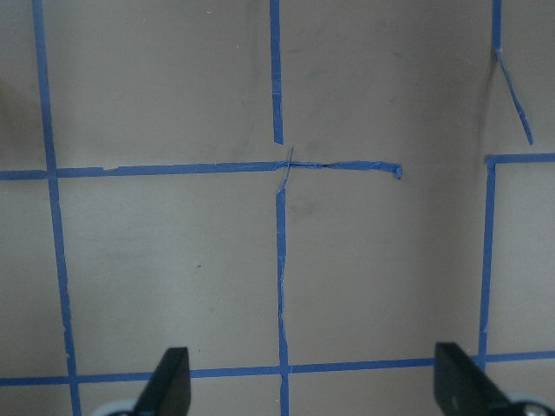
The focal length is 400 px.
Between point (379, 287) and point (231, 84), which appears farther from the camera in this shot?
point (379, 287)

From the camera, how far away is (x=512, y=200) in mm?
457

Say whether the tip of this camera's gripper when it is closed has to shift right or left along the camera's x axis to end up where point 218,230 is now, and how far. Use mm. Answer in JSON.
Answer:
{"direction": "left", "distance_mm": 79}

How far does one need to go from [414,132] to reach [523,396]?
0.355m

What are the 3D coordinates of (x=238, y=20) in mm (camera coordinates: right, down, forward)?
(-41, -196, 417)

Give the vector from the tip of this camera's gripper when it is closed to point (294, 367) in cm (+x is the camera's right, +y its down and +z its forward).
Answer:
(0.6, 12.9, 31.6)

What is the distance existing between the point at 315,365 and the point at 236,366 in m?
0.093

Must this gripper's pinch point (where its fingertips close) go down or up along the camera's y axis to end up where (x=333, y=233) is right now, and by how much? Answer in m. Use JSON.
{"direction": "up", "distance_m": 0.030}

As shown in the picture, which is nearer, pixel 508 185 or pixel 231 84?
pixel 231 84

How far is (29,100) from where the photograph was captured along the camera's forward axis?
0.421 m

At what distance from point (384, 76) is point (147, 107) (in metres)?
0.255

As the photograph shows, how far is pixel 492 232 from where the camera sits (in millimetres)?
462

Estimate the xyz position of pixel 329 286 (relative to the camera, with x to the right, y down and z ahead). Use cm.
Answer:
(5.8, 8.9, 46.4)

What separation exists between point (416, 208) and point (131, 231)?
0.320 m

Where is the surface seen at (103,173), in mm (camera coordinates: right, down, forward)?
(-189, -39, 435)

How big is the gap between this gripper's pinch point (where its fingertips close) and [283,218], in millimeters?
294

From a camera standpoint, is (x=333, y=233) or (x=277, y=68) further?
(x=333, y=233)

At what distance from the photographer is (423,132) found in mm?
442

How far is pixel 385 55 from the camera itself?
42.8 cm

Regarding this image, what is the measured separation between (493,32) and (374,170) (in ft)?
0.632

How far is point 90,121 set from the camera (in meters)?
0.427

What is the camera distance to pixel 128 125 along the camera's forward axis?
0.429 metres

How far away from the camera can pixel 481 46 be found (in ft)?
1.412

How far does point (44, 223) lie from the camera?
1.444 feet

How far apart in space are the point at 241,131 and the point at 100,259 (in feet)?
0.697
